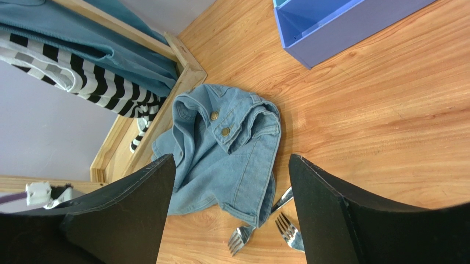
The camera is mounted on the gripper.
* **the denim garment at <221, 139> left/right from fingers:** left 19 mm
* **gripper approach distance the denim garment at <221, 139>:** 171 mm
